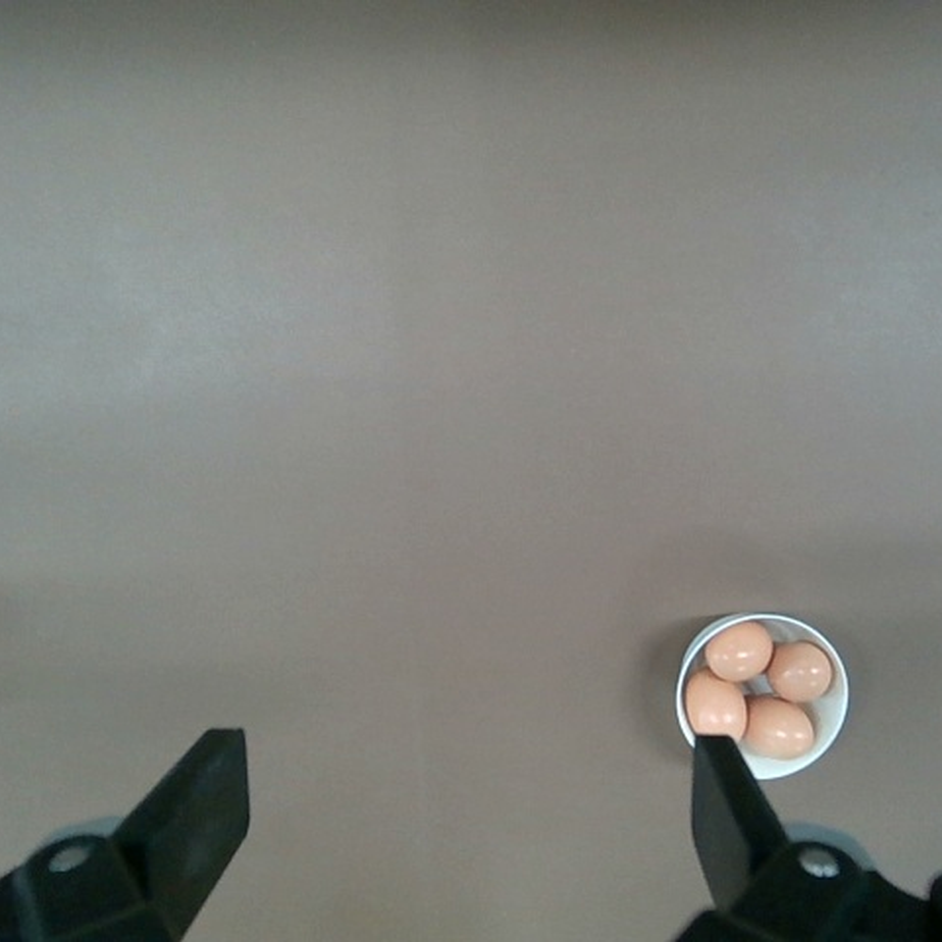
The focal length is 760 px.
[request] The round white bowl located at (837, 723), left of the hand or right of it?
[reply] Measured against the claw, the round white bowl located at (837, 723) lies right.
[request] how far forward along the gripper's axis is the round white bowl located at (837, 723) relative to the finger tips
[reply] The approach depth from the fingertips to the round white bowl located at (837, 723) is about 344 mm.
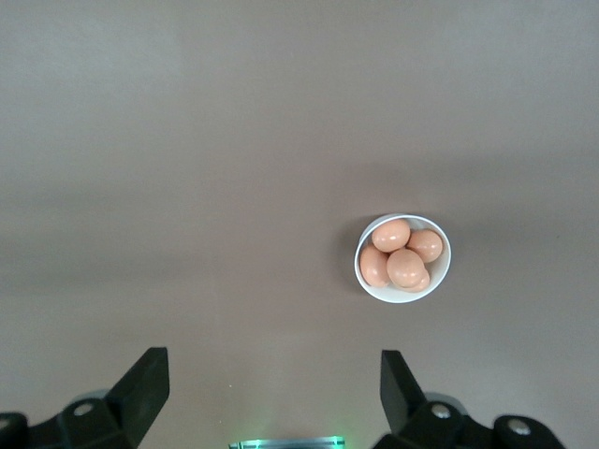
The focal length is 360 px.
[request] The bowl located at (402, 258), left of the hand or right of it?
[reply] Measured against the claw, the bowl located at (402, 258) lies right.
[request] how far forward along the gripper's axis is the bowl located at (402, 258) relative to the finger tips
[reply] The approach depth from the fingertips to the bowl located at (402, 258) is about 251 mm.
